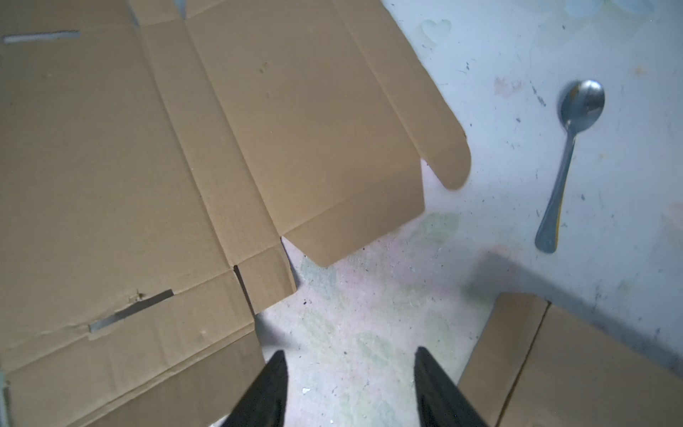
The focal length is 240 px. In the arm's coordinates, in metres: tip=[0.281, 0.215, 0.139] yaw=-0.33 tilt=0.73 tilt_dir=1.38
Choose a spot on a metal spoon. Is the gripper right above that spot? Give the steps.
Metal spoon: at (569, 155)
Where the gripper would land: (363, 321)
Error right in the image: about 0.205 m
Error up in the image: about 0.143 m
Image right, in the arm's axes = (cos(yaw), sin(yaw)) = (cos(-0.33), sin(-0.33)) = (0.946, -0.324)
Image up, in the arm's axes = (-sin(yaw), cos(yaw)) = (0.324, 0.946)
Move = error right * image right + error up * image up = 0.205 * (0.946, -0.324) + 0.143 * (0.324, 0.946) = (0.240, 0.069) m
New position = tip + move = (0.281, 0.215) + (0.240, 0.069) = (0.521, 0.284) m
Length of the move = sqrt(0.240^2 + 0.069^2) = 0.250 m
Lined up (within 0.02 m)? 0.250 >= 0.02, so no
